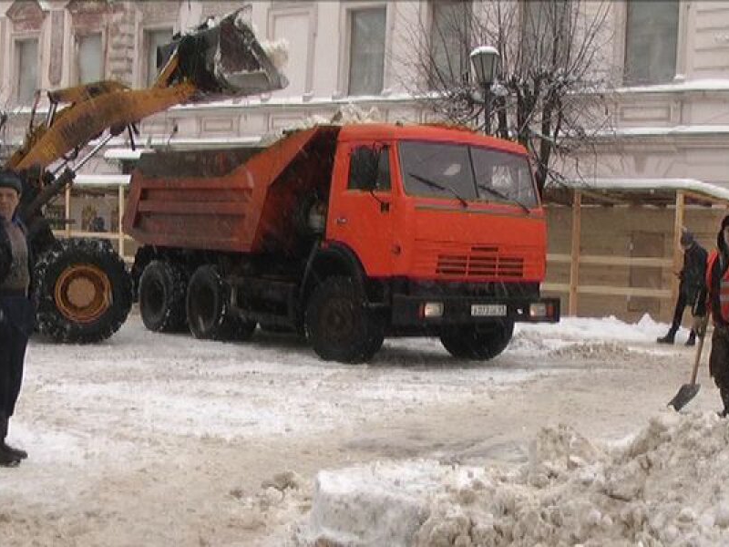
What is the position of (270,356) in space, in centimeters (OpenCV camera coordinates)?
(-110, 97, 1270)

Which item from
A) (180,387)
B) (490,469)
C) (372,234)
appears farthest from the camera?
(372,234)

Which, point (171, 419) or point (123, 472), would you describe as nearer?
point (123, 472)

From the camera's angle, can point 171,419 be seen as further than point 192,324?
No

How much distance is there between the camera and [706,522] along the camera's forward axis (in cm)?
422

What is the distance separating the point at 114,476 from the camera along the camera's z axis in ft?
21.3

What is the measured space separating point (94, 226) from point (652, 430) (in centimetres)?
2117

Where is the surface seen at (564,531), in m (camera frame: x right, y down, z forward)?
(0.83, 1.07, 4.48)

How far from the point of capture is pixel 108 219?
2483 centimetres

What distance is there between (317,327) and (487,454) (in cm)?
531

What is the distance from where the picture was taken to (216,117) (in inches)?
1126

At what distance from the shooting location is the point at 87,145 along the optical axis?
14.1 meters

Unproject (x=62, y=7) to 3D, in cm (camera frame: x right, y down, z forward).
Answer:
(-884, -777, 3186)

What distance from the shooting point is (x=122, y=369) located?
11.0 m

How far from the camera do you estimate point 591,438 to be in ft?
24.2

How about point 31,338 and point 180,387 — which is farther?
point 31,338

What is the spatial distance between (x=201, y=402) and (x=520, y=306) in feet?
14.5

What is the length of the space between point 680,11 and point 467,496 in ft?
67.4

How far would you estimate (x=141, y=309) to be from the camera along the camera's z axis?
51.1ft

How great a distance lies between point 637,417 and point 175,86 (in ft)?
25.0

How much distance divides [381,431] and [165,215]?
24.7 ft

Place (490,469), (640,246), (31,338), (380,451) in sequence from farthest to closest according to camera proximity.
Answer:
1. (640,246)
2. (31,338)
3. (380,451)
4. (490,469)

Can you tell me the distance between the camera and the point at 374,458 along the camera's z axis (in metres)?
7.22
